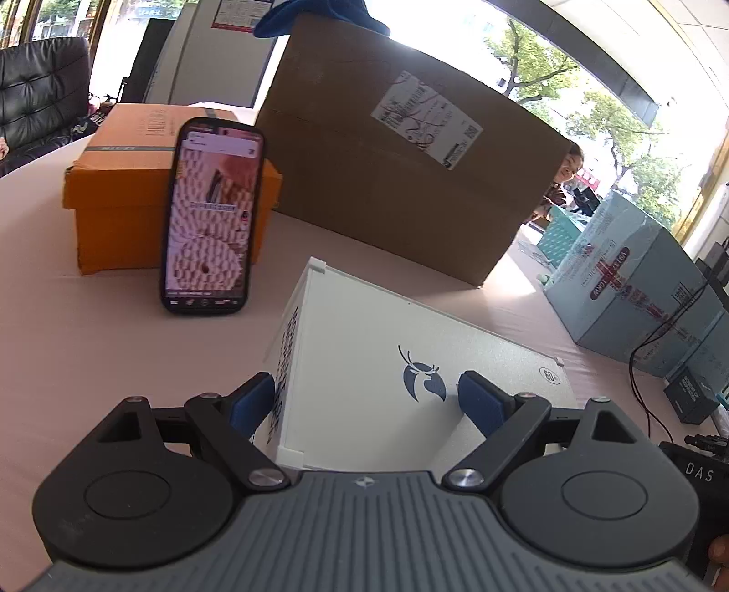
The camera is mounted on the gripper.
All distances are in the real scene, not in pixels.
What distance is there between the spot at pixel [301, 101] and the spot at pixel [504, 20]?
That's roughly 391.3 centimeters.
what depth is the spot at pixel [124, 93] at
Depth: 159.2 centimeters.
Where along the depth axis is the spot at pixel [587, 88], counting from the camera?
Looks like 287.3 centimeters.
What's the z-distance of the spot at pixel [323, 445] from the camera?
Its depth is about 10.3 centimeters.
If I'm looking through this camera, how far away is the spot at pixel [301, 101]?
It's 38.8 centimeters away.
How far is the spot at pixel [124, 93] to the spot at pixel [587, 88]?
That's roughly 466.2 centimeters.
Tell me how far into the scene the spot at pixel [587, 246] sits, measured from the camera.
It's roughly 59.4 centimeters from the lens.
